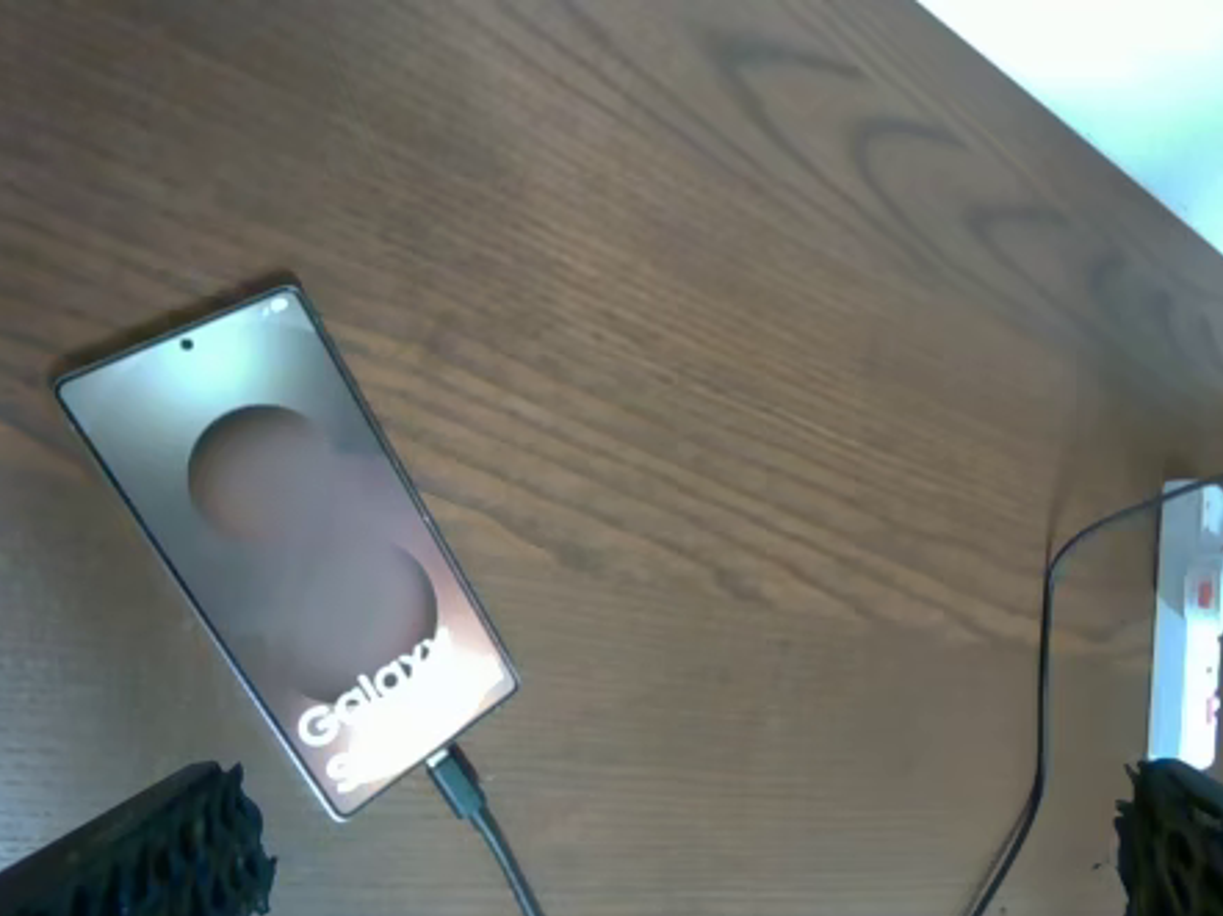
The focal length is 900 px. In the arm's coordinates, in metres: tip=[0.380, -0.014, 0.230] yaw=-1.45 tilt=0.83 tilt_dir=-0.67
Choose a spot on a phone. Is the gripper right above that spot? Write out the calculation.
Phone: pixel (225, 424)
Spot straight below the gripper: (220, 654)
Gap right in the picture: about -0.003 m
Gap up in the picture: about 0.071 m
Picture right, in the arm's axes = (cos(yaw), sin(yaw)) = (cos(-1.45), sin(-1.45)) = (0.121, -0.993)
Picture up, in the arm's axes = (-sin(yaw), cos(yaw)) = (0.993, 0.121)
Move = gap right * picture right + gap up * picture up = -0.003 * (0.121, -0.993) + 0.071 * (0.993, 0.121) = (0.070, 0.012) m
New position = tip + move = (0.380, -0.014) + (0.070, 0.012) = (0.450, -0.002) m
Distance to move = sqrt(0.070^2 + 0.012^2) = 0.071 m
Lined up (within 0.02 m)? 0.071 >= 0.02, so no
